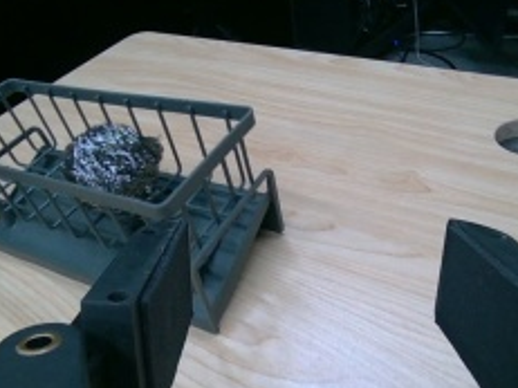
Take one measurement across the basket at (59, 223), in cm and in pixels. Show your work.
Actual size ≈ 13.5 cm
Edges: (64, 272), (133, 94)
Size in pixels = √((133 - 64)² + (272 - 94)²) = 191 px
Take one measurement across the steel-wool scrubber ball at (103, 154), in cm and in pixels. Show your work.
Actual size ≈ 5.3 cm
Edges: (69, 146), (158, 169)
Size in pixels = √((158 - 69)² + (169 - 146)²) = 92 px
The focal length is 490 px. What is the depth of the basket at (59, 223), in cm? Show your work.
Distance = focal length × actual size / size in pixels = 490 × 13.5 / 191 = 34.6 cm
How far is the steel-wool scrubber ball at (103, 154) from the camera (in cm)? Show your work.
Distance = focal length × actual size / size in pixels = 490 × 5.3 / 92 = 28.2 cm
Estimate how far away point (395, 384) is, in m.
0.26
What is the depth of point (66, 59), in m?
1.02
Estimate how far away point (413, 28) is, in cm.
188.2
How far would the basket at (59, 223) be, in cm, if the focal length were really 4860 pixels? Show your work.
Distance = focal length × actual size / size in pixels = 4860 × 13.5 / 191 = 343.5 cm
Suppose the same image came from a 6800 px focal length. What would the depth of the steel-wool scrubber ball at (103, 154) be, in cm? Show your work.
Distance = focal length × actual size / size in pixels = 6800 × 5.3 / 92 = 391.7 cm
